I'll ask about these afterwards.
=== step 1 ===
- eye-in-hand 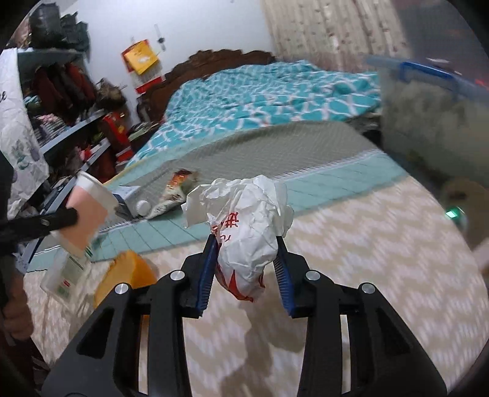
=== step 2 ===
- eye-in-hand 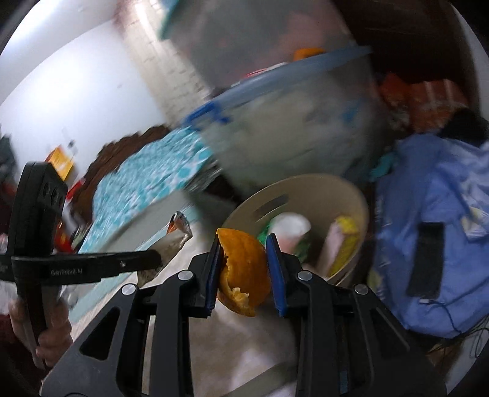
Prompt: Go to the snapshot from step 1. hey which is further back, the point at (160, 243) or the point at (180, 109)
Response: The point at (180, 109)

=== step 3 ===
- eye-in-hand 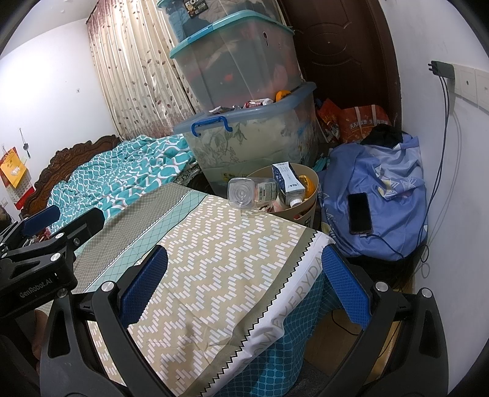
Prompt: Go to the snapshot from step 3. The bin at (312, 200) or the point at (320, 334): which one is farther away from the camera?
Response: The point at (320, 334)

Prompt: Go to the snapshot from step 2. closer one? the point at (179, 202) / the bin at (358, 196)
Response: The bin at (358, 196)

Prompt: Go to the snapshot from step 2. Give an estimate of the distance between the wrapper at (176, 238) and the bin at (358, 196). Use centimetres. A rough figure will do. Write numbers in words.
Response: Twenty-two centimetres

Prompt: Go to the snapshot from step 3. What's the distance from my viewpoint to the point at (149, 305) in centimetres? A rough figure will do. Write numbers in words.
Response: Twenty-five centimetres

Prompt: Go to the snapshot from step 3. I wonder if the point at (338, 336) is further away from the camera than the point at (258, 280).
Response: Yes

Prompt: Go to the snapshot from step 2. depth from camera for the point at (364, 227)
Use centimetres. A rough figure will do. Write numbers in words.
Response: Seventeen centimetres

